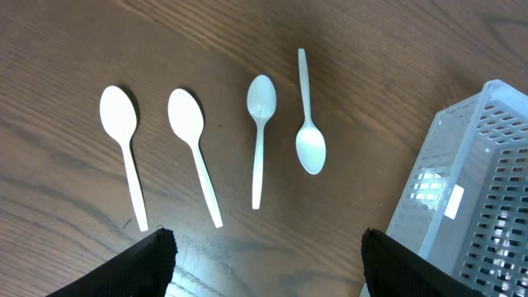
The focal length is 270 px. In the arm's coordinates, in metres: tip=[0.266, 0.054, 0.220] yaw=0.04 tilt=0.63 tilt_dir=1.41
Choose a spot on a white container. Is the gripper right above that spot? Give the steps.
White container: at (459, 222)
Spot straight below the gripper: (236, 206)
Error right in the picture ≈ 0.295 m
Error up in the picture ≈ -0.021 m
Picture right, in the arm's axes = (cos(yaw), sin(yaw)) = (cos(0.04), sin(0.04)) = (0.999, 0.040)
Picture up, in the arm's axes = (-sin(yaw), cos(yaw)) = (-0.040, 0.999)
Move = error right · picture right + error up · picture up = 0.295 · (0.999, 0.040) + (-0.021) · (-0.040, 0.999) = (0.296, -0.009) m
Goal = tip + move = (0.266, 0.054) + (0.296, -0.009) = (0.562, 0.045) m
Length of the move = √(0.296² + (-0.009)²) = 0.296 m
Lined up (within 0.02 m)? 0.296 ≥ 0.02, so no
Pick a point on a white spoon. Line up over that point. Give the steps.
White spoon: at (261, 93)
Spot straight below the gripper: (236, 206)
Error right in the picture ≈ 0.027 m
Error up in the picture ≈ 0.141 m
Picture right, in the arm's axes = (cos(yaw), sin(yaw)) = (cos(0.04), sin(0.04)) = (0.999, 0.040)
Picture up, in the arm's axes = (-sin(yaw), cos(yaw)) = (-0.040, 0.999)
Move = error right · picture right + error up · picture up = 0.027 · (0.999, 0.040) + 0.141 · (-0.040, 0.999) = (0.021, 0.142) m
Goal = tip + move = (0.266, 0.054) + (0.021, 0.142) = (0.287, 0.196) m
Length of the move = √(0.021² + 0.142²) = 0.144 m
Lined up already (within 0.02 m)? 0.144 ≥ 0.02, so no
